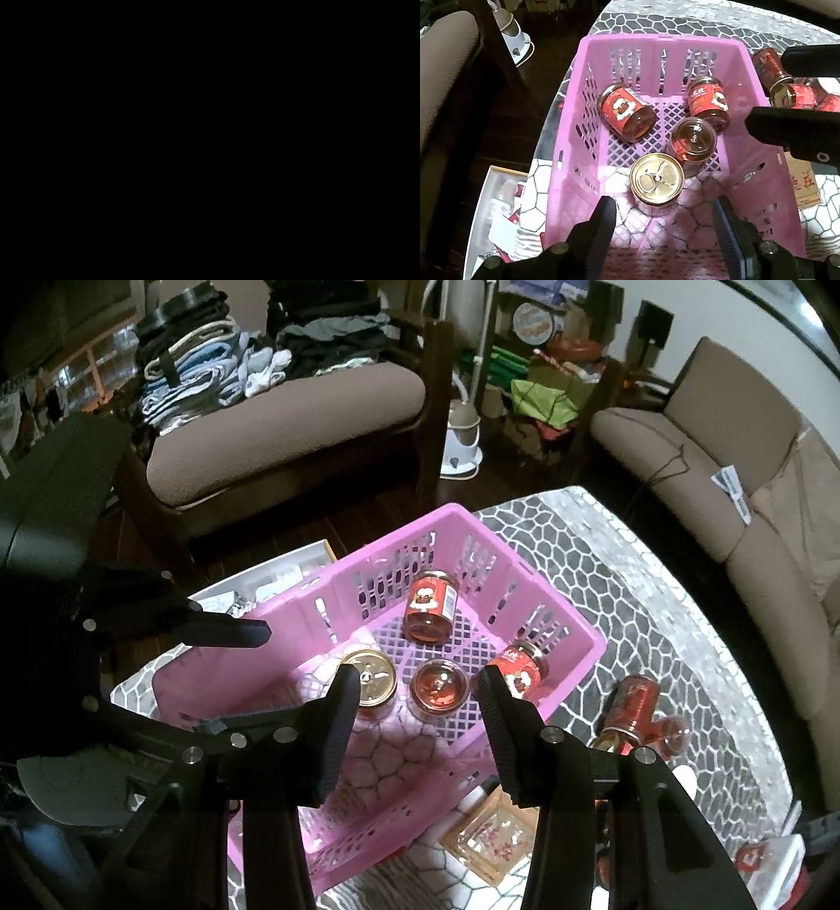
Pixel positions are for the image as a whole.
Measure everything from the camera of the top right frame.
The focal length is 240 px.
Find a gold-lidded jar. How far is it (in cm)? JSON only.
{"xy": [656, 180], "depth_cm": 20.6}
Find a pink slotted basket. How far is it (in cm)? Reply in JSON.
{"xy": [662, 45], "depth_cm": 25.8}
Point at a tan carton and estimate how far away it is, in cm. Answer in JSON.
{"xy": [803, 184], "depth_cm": 24.7}
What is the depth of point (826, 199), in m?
0.267
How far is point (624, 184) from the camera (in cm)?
26.0
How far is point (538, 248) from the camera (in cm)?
21.3
